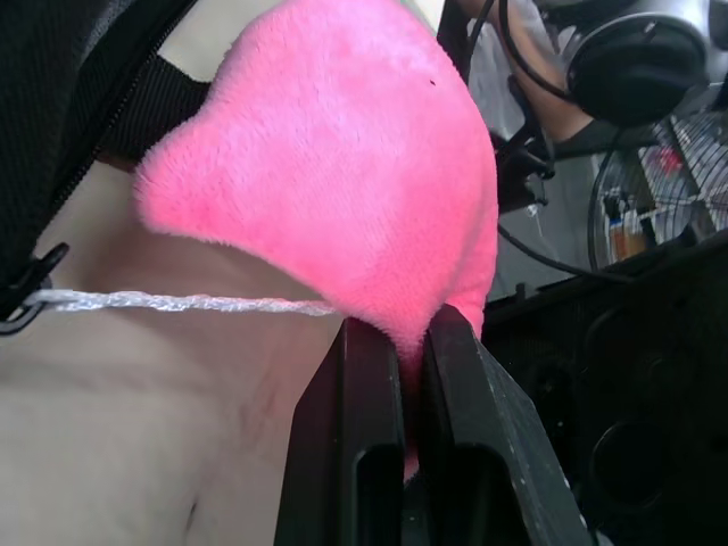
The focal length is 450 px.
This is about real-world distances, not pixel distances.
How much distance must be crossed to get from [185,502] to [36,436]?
30 millimetres

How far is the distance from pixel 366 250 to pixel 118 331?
0.051 metres

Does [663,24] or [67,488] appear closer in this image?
[67,488]

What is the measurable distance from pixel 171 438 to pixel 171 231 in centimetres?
4.6

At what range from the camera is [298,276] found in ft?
0.240

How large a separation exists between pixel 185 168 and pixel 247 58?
0.086 feet

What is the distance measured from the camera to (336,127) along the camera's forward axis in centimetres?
7.9

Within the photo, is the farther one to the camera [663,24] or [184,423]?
[663,24]

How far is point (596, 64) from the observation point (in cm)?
23.4

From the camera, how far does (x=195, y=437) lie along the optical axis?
9.4 cm

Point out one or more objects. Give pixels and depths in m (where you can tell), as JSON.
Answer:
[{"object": "fluffy pink plush toy", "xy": [340, 158], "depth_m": 0.077}, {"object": "white string", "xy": [171, 300]}]

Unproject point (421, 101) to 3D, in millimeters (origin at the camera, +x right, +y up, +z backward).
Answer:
(12, 33, -88)

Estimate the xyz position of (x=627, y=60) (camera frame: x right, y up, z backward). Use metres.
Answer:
(0.136, 0.108, -0.226)

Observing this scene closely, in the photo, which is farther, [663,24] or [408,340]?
[663,24]

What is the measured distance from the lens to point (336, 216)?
74mm

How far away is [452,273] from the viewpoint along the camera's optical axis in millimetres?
80

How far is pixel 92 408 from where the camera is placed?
0.083 meters

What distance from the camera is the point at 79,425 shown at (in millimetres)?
81
